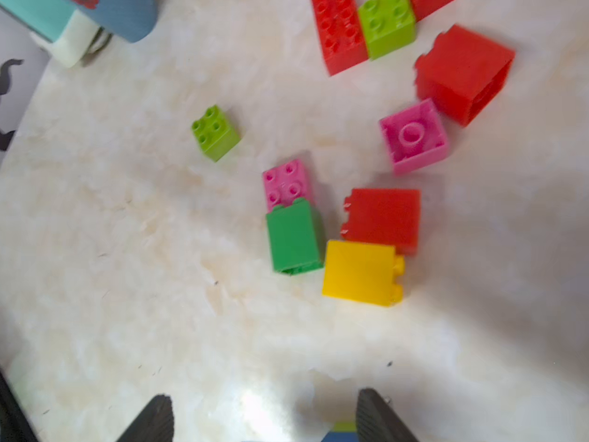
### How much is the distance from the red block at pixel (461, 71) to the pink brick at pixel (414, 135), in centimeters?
3.9 cm

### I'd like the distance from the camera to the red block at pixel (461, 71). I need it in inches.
I'd estimate 7.1 in.

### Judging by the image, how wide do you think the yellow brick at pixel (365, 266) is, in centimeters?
Around 4.0 cm, I'd say.

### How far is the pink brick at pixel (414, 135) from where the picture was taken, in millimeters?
The camera is 200 mm from the pink brick at pixel (414, 135).

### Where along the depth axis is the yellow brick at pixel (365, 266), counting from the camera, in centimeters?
The depth is 18.3 cm.

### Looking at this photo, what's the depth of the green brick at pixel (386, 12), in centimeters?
Roughly 22.1 cm from the viewpoint.

